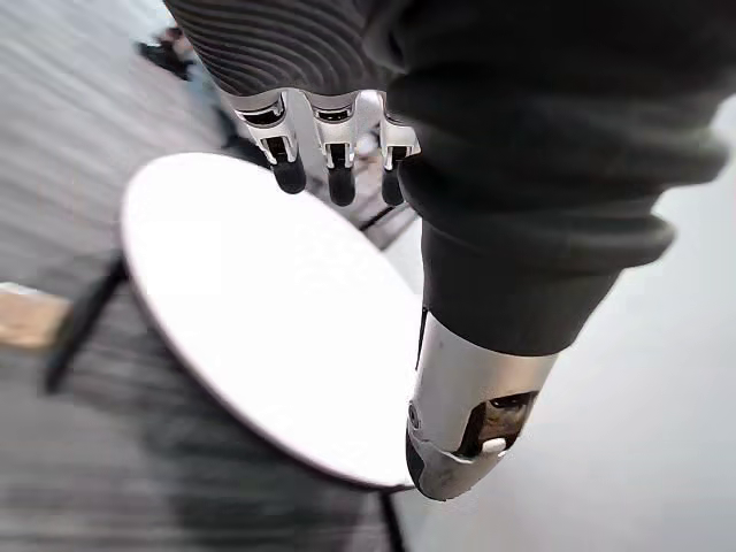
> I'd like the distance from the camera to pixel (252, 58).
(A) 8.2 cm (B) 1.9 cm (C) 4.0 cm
(A) 8.2 cm
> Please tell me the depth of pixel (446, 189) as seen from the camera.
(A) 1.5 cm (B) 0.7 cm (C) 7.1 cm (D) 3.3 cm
(C) 7.1 cm
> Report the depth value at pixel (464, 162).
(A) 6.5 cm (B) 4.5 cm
(A) 6.5 cm
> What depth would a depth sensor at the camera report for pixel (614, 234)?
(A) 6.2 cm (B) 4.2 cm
(A) 6.2 cm
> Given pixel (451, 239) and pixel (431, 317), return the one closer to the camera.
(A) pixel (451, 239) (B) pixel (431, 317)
(A) pixel (451, 239)
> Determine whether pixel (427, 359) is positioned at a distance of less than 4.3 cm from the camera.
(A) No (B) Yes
(A) No
